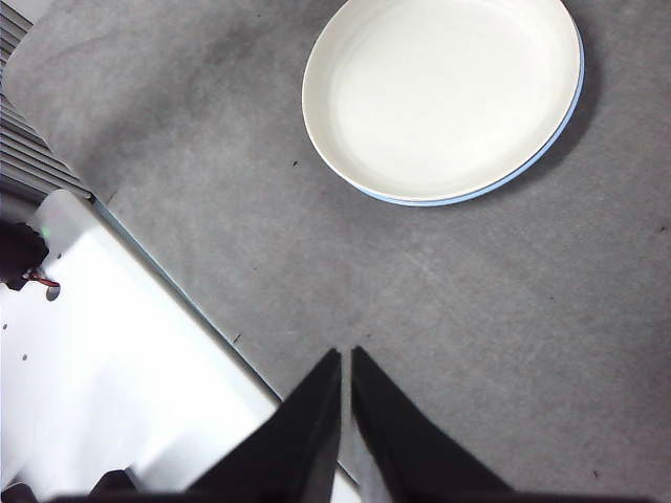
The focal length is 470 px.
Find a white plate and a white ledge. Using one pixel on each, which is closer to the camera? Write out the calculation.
White plate: at (440, 94), depth ~ 37.4 cm
White ledge: at (95, 367), depth ~ 42.8 cm
Comparison: 37.4 < 42.8
Closer: white plate
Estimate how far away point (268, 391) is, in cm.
36.4
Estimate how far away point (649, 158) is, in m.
0.308
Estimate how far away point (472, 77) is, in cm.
36.8
